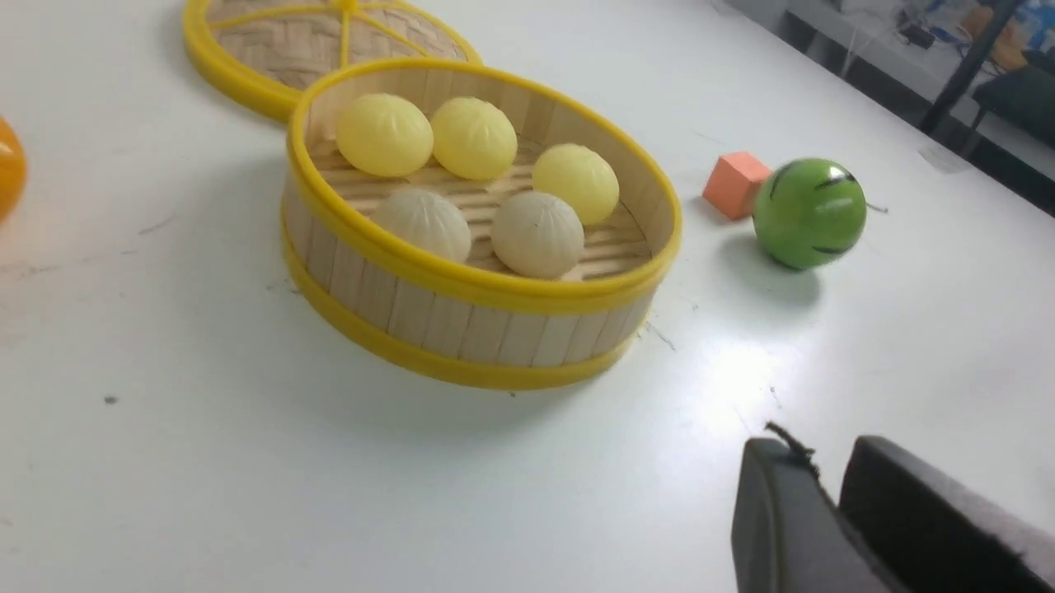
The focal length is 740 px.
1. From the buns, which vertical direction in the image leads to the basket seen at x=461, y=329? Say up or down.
down
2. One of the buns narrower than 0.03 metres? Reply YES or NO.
NO.
